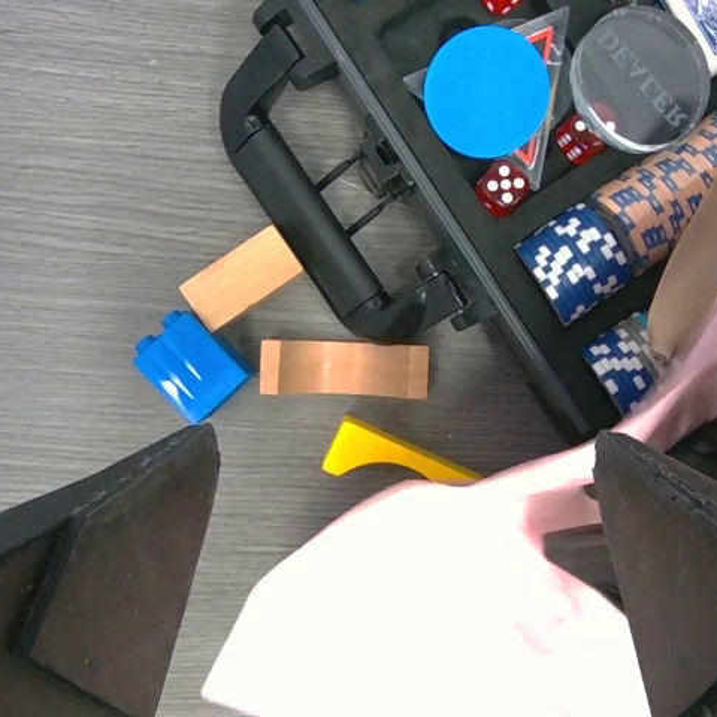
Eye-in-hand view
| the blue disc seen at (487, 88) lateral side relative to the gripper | Right. |
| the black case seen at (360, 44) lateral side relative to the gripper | Left. |
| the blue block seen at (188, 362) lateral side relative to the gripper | Left. |
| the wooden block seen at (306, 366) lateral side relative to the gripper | Left. |
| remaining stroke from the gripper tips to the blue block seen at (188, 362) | 9.5 cm. |
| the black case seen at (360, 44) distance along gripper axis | 17.9 cm. |
